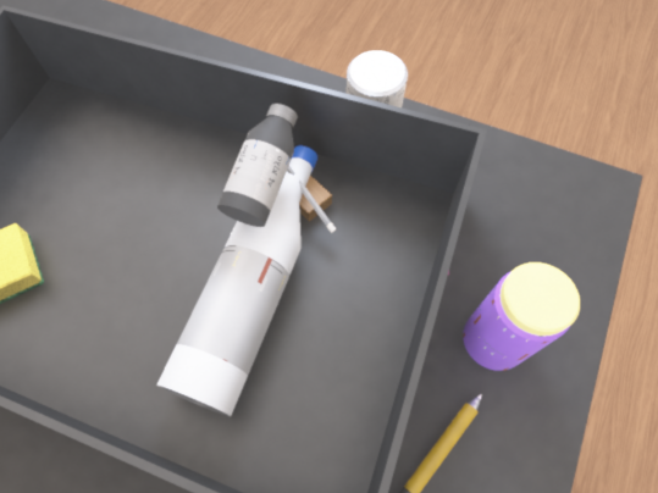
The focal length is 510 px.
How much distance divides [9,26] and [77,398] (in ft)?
1.538

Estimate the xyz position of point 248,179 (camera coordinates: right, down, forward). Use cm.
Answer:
(-7.7, -6.3, 48.2)

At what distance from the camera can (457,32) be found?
1.717 m

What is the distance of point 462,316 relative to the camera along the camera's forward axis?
562 millimetres

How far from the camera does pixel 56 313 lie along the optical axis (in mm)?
559

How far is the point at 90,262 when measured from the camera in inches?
23.01

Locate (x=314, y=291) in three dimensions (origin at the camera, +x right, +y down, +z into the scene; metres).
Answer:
(-0.017, 0.050, 0.571)

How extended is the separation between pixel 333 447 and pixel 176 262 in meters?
0.266

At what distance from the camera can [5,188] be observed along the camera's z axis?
628mm

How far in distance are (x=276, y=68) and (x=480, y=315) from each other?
17.63 inches

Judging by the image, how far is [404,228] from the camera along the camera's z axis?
0.604 m

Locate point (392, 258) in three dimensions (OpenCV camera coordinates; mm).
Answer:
(72, 13, 588)

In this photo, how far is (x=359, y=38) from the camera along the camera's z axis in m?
1.707

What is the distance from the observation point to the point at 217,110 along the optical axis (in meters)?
0.638

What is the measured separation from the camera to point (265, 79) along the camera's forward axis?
55.5 centimetres
